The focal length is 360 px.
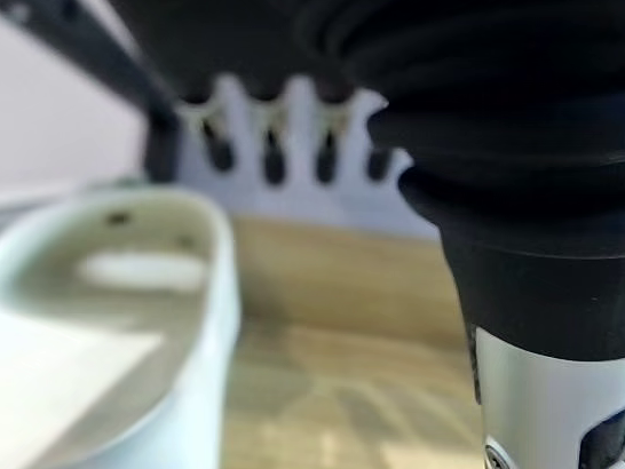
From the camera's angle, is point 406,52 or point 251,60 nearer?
point 406,52

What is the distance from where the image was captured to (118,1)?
0.247 ft

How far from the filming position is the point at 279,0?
0.068m

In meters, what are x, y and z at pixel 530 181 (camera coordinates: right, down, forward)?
(0.037, -0.009, 0.062)

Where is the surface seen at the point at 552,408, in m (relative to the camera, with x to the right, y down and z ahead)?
(0.056, 0.041, 0.083)

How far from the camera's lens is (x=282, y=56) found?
0.090 meters

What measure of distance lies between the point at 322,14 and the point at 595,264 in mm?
68

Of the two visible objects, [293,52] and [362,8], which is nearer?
[362,8]

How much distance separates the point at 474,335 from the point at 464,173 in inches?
1.86

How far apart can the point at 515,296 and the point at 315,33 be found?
0.067m

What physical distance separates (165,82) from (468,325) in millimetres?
108

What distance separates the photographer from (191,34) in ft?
0.275

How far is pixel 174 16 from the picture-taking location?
0.257 ft

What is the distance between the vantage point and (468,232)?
69 millimetres

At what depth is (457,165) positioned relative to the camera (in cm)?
6.8

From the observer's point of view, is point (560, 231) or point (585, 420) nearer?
point (560, 231)

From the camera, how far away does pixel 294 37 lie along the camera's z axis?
0.076 metres

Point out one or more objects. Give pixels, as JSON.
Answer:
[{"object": "pale slipper", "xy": [88, 326]}]
